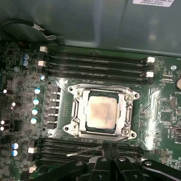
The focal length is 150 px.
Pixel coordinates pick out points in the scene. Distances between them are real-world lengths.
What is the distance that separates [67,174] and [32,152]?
11.6 cm

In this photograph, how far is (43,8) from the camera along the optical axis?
147 millimetres

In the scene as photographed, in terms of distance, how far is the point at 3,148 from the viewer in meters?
0.21

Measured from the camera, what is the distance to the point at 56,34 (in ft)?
0.66

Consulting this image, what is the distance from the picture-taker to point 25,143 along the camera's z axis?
212 millimetres

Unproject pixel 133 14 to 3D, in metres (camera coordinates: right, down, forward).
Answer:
(0.039, -0.068, 0.132)

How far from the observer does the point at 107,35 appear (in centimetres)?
17.9

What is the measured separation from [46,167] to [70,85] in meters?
0.11

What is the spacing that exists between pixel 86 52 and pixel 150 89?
4.28 inches

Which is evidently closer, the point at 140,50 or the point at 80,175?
the point at 80,175

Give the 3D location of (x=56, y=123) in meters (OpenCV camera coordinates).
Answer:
(-0.047, 0.047, 0.213)

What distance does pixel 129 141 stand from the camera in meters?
0.21

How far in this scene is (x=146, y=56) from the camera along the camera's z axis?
0.702 feet

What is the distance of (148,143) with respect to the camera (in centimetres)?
20.5

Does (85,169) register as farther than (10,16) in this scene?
No

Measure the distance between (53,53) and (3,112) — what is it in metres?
0.11

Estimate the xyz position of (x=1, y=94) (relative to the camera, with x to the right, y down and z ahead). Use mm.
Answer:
(-123, 5, 214)

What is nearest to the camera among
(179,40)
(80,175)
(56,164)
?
(80,175)

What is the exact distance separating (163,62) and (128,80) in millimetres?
60

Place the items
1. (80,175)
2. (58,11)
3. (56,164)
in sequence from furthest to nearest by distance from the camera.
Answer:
(56,164)
(58,11)
(80,175)

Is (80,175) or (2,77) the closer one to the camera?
(80,175)

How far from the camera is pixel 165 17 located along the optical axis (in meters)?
0.13

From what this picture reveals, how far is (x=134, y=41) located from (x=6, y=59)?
0.598 feet
